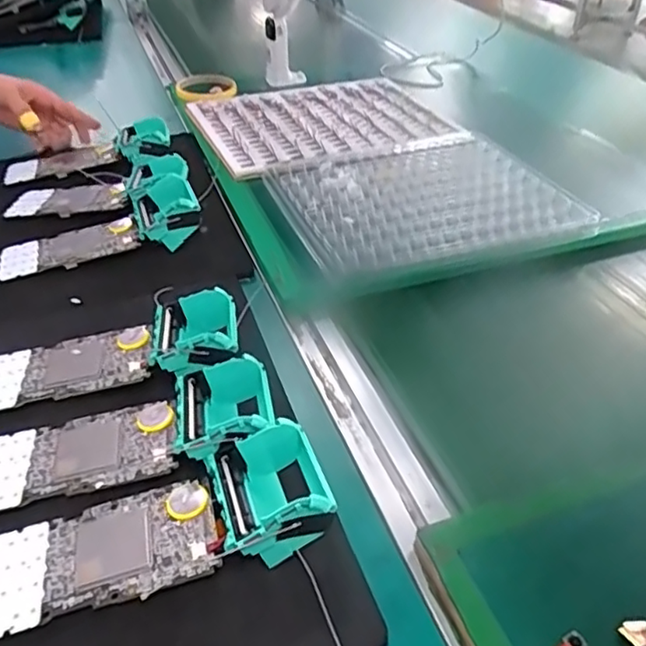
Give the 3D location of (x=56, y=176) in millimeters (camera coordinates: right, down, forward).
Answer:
(-319, -175, 728)

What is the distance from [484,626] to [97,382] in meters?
0.299

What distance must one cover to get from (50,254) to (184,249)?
0.126 m

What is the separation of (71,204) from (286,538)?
48.6 centimetres

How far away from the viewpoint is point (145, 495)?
369 millimetres

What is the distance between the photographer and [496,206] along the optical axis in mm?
621

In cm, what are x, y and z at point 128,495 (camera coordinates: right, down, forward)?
(-11.9, 10.5, 37.0)

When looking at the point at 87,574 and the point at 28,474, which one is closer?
the point at 87,574

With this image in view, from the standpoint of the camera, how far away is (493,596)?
0.320 metres

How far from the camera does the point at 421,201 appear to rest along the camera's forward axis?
637 millimetres

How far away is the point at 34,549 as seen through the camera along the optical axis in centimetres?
34.9

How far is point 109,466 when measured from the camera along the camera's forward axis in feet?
1.256

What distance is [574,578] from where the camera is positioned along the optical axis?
1.062 ft

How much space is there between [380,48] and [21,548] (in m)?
1.653

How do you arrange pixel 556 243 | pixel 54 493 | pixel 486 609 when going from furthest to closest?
pixel 556 243 → pixel 54 493 → pixel 486 609

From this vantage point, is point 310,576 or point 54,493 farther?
point 54,493

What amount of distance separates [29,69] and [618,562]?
4.351 feet

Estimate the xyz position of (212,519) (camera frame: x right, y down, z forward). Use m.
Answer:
(-0.064, 0.114, 0.353)

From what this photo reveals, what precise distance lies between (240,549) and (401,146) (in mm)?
583

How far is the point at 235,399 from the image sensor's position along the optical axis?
1.415 ft

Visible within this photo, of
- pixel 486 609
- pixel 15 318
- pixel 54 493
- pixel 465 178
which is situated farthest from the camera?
pixel 465 178

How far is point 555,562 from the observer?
0.330 m
